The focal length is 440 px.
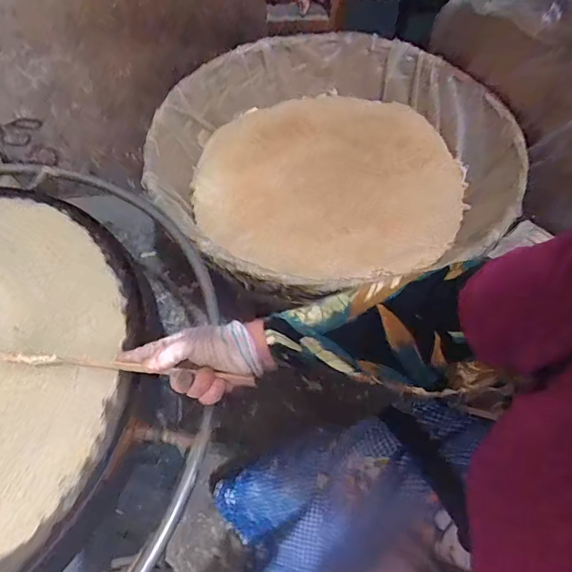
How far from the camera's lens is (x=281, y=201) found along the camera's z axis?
94.7 cm

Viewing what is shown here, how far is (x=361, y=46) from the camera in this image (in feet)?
3.280

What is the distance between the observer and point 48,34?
3.435 ft

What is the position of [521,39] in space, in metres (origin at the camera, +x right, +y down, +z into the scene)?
(0.362, -0.378, 0.672)

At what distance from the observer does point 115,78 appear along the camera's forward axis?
1.147 metres

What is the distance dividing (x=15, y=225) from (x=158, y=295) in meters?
0.597

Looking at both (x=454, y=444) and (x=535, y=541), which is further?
(x=454, y=444)

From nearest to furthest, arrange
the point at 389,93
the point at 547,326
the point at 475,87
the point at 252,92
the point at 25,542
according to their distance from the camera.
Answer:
the point at 547,326
the point at 25,542
the point at 475,87
the point at 389,93
the point at 252,92

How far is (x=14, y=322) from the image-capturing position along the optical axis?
578 millimetres

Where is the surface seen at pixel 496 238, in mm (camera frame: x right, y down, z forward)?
(342, -77, 712)

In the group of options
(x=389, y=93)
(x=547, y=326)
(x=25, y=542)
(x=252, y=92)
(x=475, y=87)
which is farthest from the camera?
(x=252, y=92)

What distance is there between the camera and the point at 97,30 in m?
1.073

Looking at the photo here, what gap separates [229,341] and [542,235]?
643 mm

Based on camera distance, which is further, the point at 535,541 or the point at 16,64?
the point at 16,64

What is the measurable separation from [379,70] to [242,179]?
0.423m

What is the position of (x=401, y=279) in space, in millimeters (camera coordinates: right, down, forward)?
(114, -7, 435)

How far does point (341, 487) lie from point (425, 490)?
14.8 centimetres

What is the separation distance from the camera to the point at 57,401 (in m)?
0.525

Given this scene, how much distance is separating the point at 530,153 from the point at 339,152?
37.4cm

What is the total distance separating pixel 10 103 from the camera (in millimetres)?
1173

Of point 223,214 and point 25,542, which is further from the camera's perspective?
point 223,214

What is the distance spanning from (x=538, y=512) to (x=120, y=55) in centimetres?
128.7

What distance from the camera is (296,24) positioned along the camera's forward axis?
1.089 metres
